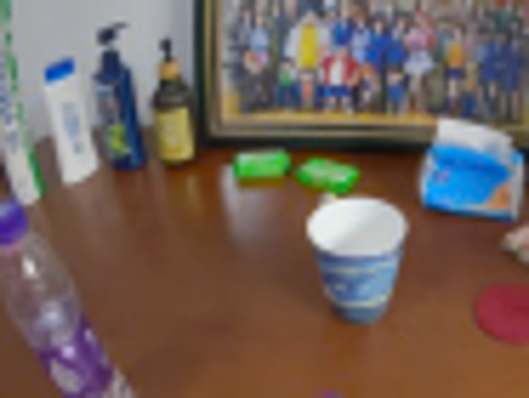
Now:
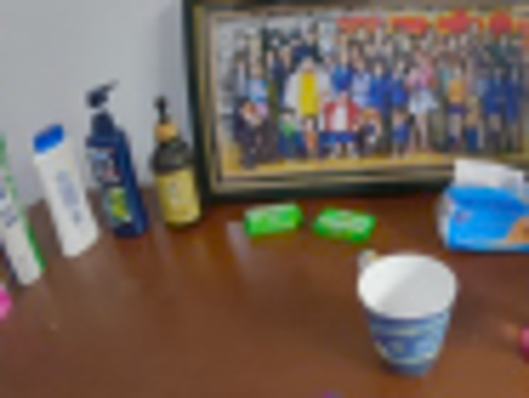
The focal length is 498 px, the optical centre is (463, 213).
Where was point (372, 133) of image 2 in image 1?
[367, 89]
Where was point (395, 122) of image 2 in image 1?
[390, 80]
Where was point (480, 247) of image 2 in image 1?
[457, 209]
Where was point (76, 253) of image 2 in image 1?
[75, 181]
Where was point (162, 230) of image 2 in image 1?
[157, 166]
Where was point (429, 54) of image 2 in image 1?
[430, 15]
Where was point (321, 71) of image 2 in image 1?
[322, 25]
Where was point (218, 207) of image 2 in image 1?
[214, 150]
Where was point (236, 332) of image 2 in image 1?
[201, 263]
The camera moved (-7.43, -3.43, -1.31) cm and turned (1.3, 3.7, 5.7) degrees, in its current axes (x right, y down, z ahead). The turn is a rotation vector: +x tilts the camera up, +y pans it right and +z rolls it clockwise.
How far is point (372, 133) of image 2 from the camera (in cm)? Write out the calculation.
In image 1: (367, 89)
Lens distortion: small
Corrected for the turn = (367, 89) rotated by (-1.3, -3.7, -5.7) degrees = (322, 111)
Shift in x = 322 - 372 = -50 px
Pixels from centre = 322 - 463 = -141 px
Depth = (focal length × move right - pixels from centre × move ahead) / shift = (498 × (-7.43) - (-141) × (-1.31)) / (-50) = (-3700.14 - 184.71) / (-50) = -3884.85 / (-50) = 77.7 cm
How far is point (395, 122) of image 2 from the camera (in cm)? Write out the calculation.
In image 1: (390, 80)
Lens distortion: small
Corrected for the turn = (390, 80) rotated by (-1.3, -3.7, -5.7) degrees = (345, 100)
Shift in x = 345 - 395 = -50 px
Pixels from centre = 345 - 463 = -118 px
Depth = (focal length × move right - pixels from centre × move ahead) / shift = (498 × (-7.43) - (-118) × (-1.31)) / (-50) = (-3700.14 - 154.58) / (-50) = -3854.72 / (-50) = 77.1 cm
